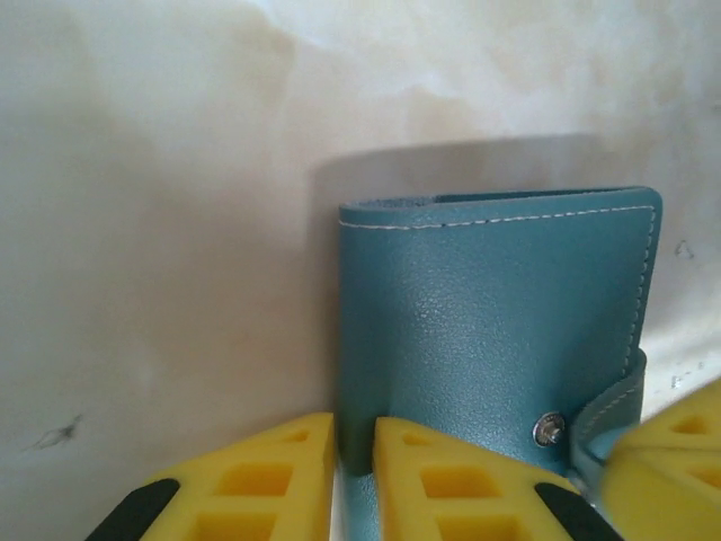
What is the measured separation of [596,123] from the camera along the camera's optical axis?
112mm

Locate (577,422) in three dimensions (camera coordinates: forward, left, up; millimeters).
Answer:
(103, -52, -35)

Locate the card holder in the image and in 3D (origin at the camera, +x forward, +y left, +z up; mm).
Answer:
[495, 316], at (90, -29, -8)

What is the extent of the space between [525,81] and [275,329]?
7.7cm

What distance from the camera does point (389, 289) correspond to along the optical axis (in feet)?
0.265

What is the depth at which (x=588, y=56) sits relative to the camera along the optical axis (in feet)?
0.345

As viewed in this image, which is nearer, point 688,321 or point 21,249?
point 21,249

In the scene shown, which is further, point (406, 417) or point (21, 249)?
point (406, 417)

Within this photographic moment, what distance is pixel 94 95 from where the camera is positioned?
6.3 centimetres

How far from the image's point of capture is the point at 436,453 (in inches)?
2.85

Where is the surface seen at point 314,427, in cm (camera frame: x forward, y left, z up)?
(8.2, 0.7, -2.8)

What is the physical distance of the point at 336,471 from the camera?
9.9cm

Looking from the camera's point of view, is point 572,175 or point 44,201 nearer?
point 44,201

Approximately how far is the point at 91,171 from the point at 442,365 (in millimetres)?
70

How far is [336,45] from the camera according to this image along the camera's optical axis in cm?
7.7

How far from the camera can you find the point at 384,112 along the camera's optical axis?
85 millimetres

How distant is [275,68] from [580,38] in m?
0.075

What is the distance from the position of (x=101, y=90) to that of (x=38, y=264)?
0.089ft
